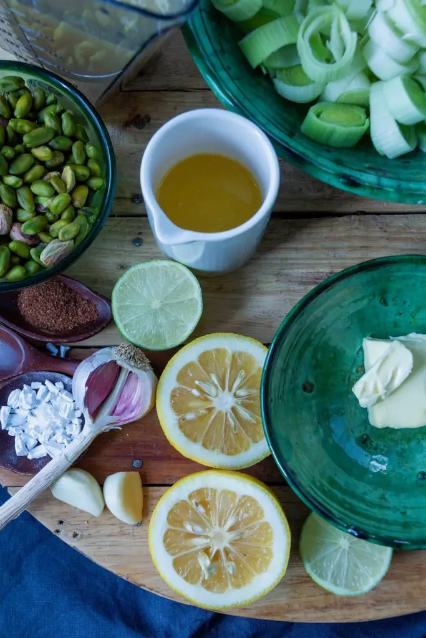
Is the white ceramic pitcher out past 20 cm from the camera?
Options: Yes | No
Yes

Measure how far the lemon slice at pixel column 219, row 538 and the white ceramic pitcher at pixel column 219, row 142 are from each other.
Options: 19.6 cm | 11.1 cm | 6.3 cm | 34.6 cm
19.6 cm

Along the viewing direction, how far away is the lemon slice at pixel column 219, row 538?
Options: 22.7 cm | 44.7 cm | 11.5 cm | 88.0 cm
44.7 cm

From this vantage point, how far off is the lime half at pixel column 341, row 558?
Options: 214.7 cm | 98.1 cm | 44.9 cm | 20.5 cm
44.9 cm

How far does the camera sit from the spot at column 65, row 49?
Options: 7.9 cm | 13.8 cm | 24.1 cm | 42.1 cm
42.1 cm

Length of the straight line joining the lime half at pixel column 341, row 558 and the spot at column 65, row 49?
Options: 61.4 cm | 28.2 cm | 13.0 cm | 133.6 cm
28.2 cm

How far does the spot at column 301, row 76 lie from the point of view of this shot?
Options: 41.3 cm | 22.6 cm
41.3 cm

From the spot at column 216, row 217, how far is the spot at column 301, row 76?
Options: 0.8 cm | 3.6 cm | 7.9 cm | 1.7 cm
7.9 cm

